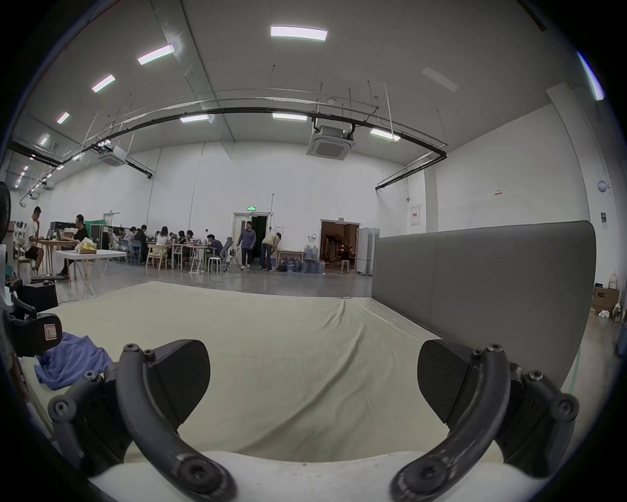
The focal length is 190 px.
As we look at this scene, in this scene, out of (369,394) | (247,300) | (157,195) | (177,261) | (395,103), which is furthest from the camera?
(157,195)

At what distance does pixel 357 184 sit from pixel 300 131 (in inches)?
128.77

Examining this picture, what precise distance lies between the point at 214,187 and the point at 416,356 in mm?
8154

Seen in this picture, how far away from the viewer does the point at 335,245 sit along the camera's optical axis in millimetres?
8449

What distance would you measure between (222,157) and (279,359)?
8.392 m

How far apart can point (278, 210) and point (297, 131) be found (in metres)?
3.266

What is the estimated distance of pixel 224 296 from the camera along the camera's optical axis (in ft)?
3.990

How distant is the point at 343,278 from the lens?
6042 mm

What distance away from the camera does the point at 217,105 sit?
13.546ft

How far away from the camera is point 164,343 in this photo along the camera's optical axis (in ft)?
1.615

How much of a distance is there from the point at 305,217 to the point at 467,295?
276.77 inches

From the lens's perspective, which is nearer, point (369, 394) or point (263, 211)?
point (369, 394)

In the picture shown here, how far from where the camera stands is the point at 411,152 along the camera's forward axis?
21.735 feet

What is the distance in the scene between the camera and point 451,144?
4.983 m

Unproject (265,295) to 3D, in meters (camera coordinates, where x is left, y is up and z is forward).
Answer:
(0.374, -0.344, 1.376)

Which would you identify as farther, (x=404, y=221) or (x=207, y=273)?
(x=404, y=221)

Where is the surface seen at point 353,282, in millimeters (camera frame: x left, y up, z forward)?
(-1199, -935, 5488)

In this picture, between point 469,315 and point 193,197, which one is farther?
point 193,197

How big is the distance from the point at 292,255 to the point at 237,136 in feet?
18.117

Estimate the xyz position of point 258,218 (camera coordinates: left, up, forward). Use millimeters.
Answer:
(2218, 1306, 7200)

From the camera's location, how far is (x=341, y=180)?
756.2 cm

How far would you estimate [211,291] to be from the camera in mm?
1315

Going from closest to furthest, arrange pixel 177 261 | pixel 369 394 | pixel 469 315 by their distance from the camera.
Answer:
pixel 369 394 < pixel 469 315 < pixel 177 261
